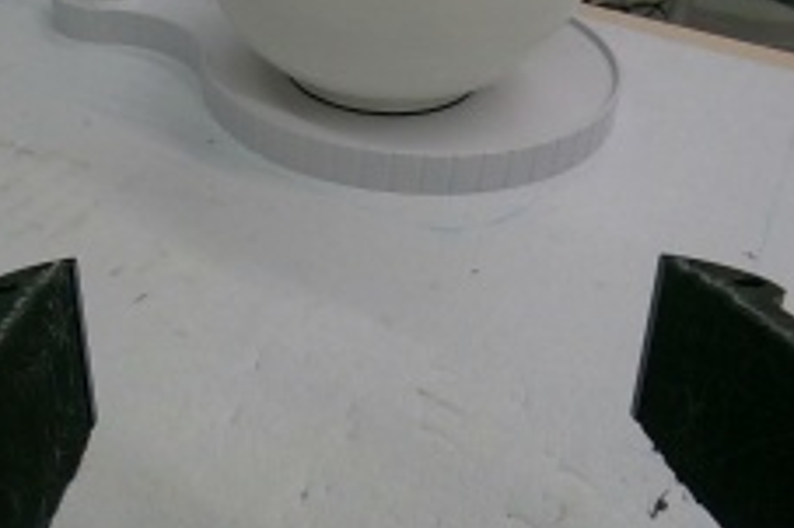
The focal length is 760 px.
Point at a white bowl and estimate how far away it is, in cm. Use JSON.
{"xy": [393, 15], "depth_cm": 22.0}
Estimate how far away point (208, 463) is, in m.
0.175
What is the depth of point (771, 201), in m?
0.258
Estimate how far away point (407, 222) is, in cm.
24.5
